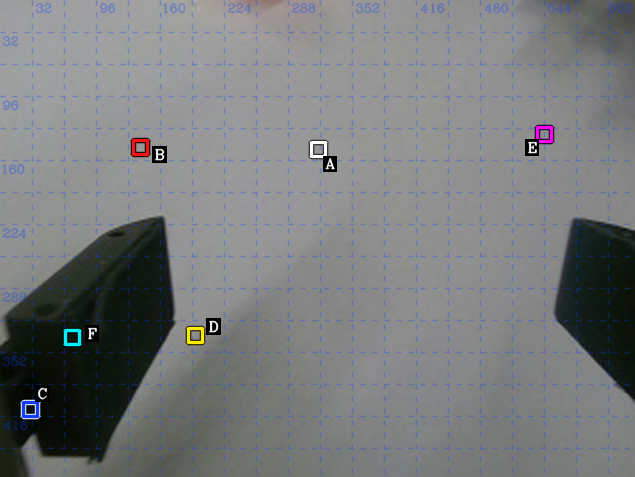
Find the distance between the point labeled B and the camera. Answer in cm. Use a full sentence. The photo places the point labeled B at a depth of 16.2 centimeters.
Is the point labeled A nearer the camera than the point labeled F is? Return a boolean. false
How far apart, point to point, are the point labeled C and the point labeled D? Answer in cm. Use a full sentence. The point labeled C and the point labeled D sit about 7.5 centimeters from each other.
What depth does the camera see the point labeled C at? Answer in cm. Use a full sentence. In this image, the depth of the point labeled C is roughly 6.1 centimeters.
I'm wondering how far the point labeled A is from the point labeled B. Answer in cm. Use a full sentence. A string stretched from the point labeled B to the point labeled A would measure 6.7 centimeters.
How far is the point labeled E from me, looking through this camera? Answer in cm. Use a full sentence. The point labeled E has a depth from the camera of 22.1 centimeters.
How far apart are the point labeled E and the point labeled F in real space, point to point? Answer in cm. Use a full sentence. A string stretched from the point labeled E to the point labeled F would measure 22.6 centimeters.
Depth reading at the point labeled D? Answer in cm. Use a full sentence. The range from the camera to the point labeled D is 13.6 centimeters.
